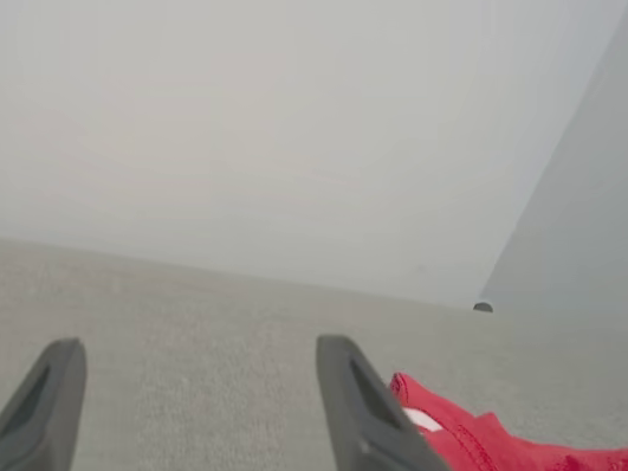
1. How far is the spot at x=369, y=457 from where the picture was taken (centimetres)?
8 centimetres
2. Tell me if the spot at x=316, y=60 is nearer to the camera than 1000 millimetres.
yes
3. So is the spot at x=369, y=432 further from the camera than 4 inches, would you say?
no
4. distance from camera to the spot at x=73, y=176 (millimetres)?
595 millimetres
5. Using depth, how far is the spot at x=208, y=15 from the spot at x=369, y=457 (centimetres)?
56 centimetres
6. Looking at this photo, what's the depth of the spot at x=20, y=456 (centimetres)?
7 centimetres
